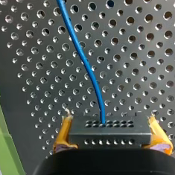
Input: Is the spot at (x=34, y=88) further back in the scene than the black connector at pixel (x=109, y=135)?
Output: yes
Input: Is the spot at (x=35, y=22) further back in the scene than the spot at (x=38, y=118)?
Output: no
Input: Is the spot at (x=154, y=19) further back in the scene than the spot at (x=158, y=97)?
Output: no
Input: Straight-line distance, the black connector at pixel (x=109, y=135) to the spot at (x=60, y=47)? Use a full sentence.
Output: The black connector at pixel (x=109, y=135) and the spot at (x=60, y=47) are 0.189m apart.
